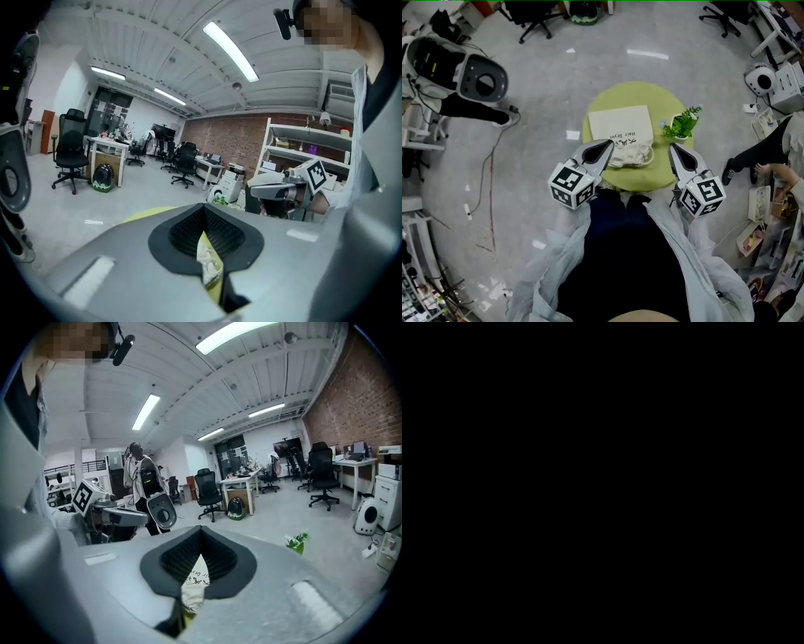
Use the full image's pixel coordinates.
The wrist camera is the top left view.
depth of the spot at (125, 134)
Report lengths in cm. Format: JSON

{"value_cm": 210.1}

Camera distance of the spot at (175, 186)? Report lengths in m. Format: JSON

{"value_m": 2.263}

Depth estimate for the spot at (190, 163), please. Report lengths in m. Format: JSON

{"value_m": 2.712}

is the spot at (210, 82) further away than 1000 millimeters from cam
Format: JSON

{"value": true}

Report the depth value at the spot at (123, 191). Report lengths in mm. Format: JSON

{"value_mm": 1285}

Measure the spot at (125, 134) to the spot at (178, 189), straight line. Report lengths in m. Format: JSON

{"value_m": 2.039}

